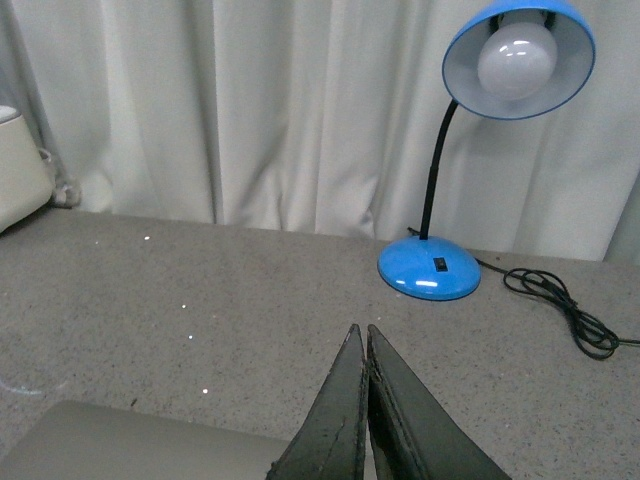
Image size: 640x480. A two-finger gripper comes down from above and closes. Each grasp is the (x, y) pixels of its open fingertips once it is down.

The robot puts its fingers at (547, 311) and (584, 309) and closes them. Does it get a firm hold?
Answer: Yes

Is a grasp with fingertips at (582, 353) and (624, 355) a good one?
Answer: No

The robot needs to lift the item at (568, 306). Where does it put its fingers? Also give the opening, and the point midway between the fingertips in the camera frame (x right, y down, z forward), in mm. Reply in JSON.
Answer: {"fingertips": [[553, 311], [581, 306]], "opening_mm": 41, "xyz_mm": [308, 80, 491]}

